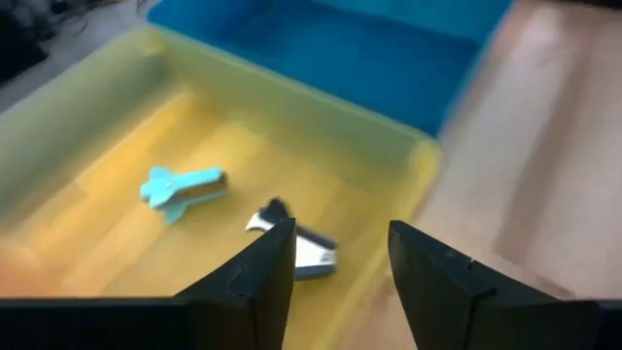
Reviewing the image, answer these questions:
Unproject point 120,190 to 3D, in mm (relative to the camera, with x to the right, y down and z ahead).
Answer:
(-151, 9, 244)

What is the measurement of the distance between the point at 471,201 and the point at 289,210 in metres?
0.120

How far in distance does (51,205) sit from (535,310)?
1.016ft

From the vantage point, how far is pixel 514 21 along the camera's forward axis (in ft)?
0.964

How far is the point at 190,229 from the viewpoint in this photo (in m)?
0.217

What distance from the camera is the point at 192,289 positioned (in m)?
0.062

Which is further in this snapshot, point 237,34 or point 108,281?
point 237,34

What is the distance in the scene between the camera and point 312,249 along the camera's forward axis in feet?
0.590

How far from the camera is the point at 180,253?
208 millimetres

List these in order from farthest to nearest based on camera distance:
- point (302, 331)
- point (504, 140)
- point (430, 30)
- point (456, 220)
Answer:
point (430, 30)
point (504, 140)
point (456, 220)
point (302, 331)

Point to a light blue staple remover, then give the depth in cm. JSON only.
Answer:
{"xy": [182, 190], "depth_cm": 20.8}

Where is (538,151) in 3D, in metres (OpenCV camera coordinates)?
(0.156, -0.019, 0.216)

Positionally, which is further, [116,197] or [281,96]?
[116,197]

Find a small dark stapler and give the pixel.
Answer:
[301, 246]

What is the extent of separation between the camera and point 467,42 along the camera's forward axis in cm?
28.4

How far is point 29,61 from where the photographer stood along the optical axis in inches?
77.59

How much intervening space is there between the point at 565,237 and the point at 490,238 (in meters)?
0.041

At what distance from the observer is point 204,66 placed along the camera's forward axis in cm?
24.0

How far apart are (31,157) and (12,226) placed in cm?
5.3
